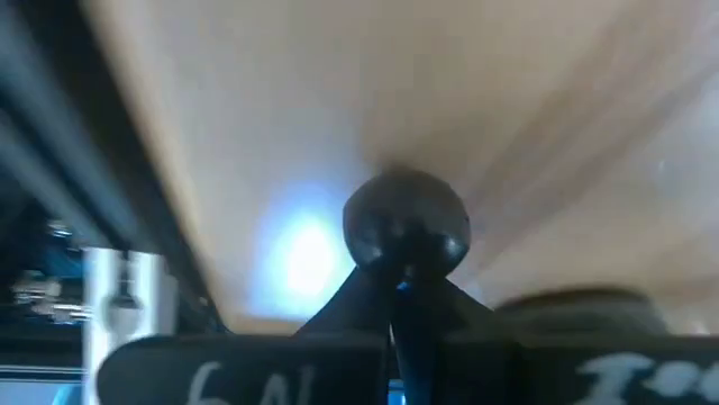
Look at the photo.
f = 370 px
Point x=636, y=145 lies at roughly 0.068 m from the camera.
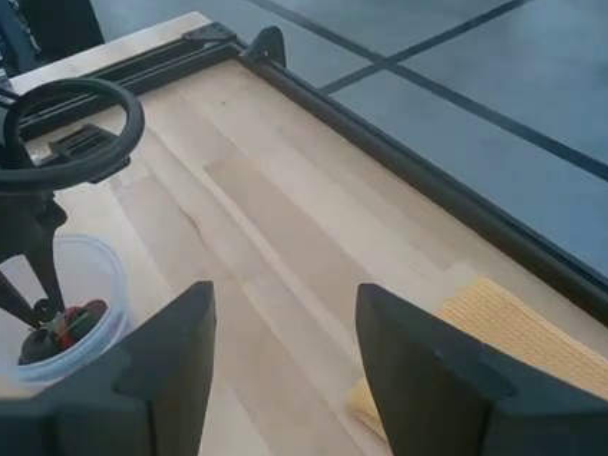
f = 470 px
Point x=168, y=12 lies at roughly 2.990 m from the camera.
